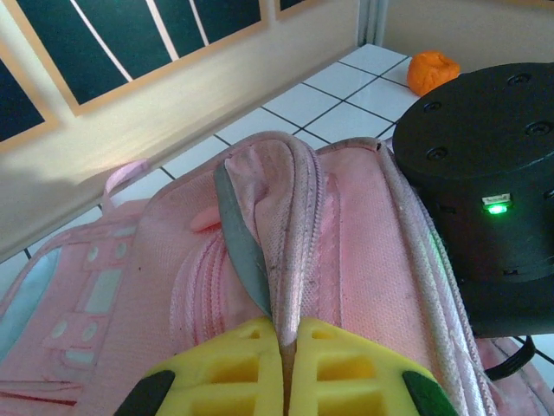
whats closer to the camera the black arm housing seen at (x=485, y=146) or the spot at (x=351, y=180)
The black arm housing seen at (x=485, y=146).
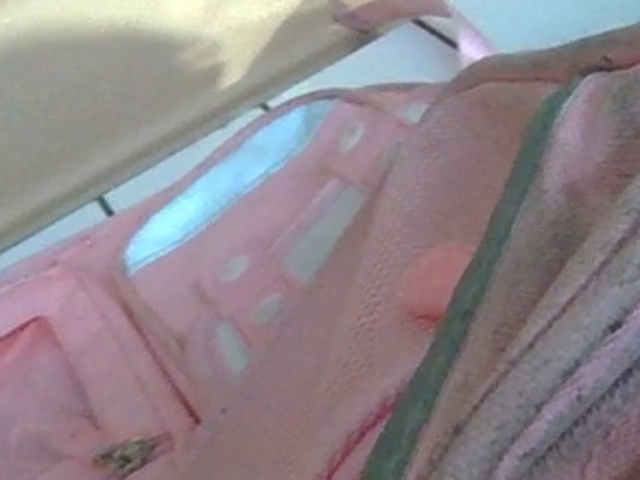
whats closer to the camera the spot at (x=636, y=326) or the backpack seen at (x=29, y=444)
The spot at (x=636, y=326).
